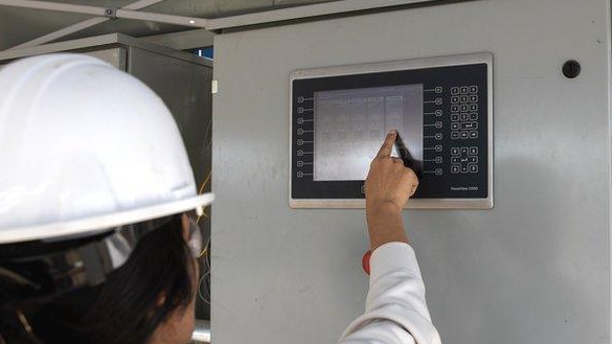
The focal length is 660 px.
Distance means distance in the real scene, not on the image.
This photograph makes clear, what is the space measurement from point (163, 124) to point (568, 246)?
2.75ft

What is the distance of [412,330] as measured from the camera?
1.00 meters

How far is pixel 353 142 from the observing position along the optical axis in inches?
59.8

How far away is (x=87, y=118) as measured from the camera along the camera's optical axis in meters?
0.80

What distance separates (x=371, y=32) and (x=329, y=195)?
388 mm

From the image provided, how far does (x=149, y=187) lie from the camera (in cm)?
84

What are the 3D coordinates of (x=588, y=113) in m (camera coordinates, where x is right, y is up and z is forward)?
(0.56, 0.12, 1.28)

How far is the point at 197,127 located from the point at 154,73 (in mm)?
256

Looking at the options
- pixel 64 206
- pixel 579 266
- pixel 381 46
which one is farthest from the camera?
pixel 381 46

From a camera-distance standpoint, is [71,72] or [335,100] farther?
[335,100]

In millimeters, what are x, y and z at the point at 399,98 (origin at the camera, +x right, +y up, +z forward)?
(207, 162, 1467)

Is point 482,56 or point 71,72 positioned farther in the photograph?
point 482,56

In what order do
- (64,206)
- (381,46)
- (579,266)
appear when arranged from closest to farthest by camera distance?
(64,206)
(579,266)
(381,46)

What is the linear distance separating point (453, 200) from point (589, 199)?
0.90 feet

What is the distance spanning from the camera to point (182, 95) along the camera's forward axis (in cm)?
235

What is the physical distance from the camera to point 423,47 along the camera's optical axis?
4.82ft

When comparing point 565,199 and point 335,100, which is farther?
point 335,100

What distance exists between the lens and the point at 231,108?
1745 millimetres

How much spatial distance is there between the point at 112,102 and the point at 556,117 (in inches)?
34.8

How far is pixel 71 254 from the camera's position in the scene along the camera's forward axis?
2.44 ft

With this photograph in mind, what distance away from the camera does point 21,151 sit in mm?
767

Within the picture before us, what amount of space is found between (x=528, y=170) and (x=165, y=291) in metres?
0.83

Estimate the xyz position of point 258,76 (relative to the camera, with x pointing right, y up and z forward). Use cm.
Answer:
(-12, 24, 170)
